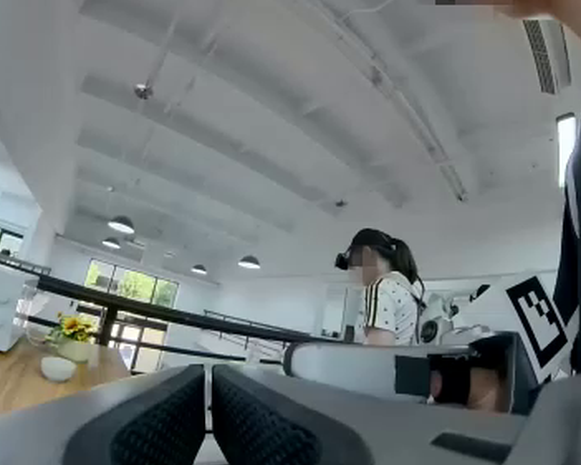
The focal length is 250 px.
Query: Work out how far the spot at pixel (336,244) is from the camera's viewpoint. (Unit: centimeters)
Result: approximately 615 centimeters
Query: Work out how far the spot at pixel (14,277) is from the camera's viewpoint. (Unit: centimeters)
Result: approximately 41 centimeters
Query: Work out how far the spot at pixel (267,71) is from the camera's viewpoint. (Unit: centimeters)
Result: approximately 258 centimeters
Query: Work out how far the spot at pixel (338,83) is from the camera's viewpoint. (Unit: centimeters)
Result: approximately 267 centimeters
